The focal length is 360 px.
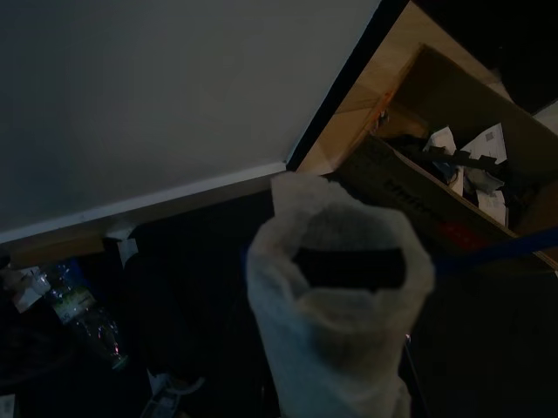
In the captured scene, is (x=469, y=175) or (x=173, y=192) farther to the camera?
(x=469, y=175)

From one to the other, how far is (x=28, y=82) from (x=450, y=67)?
72.0 centimetres

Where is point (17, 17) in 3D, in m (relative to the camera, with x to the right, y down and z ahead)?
(-0.168, -0.121, 0.226)

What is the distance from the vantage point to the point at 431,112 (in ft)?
2.694

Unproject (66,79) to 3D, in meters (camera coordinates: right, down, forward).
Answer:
(-0.173, -0.104, 0.284)

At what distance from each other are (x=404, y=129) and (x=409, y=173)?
240mm

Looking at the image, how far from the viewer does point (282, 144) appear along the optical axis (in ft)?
1.841

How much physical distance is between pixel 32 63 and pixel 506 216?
31.64 inches

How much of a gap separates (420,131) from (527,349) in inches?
20.01

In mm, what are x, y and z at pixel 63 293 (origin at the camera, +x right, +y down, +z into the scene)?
(-308, 120, 499)

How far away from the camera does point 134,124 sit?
0.372 metres

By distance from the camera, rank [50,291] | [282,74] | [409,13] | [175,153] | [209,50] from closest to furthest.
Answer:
1. [209,50]
2. [282,74]
3. [175,153]
4. [50,291]
5. [409,13]

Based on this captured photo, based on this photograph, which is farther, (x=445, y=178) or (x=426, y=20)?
(x=426, y=20)

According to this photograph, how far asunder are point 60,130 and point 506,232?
0.652 metres

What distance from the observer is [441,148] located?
0.737 m

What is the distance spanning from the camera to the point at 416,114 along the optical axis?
0.841 metres

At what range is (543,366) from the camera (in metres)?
0.714

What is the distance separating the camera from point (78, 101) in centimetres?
31.1

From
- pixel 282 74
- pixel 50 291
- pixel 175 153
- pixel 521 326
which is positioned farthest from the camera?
pixel 521 326

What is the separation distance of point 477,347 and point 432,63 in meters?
0.573

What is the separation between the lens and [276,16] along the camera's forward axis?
0.998 feet

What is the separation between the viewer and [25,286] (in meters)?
0.520

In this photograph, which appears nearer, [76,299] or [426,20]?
[76,299]
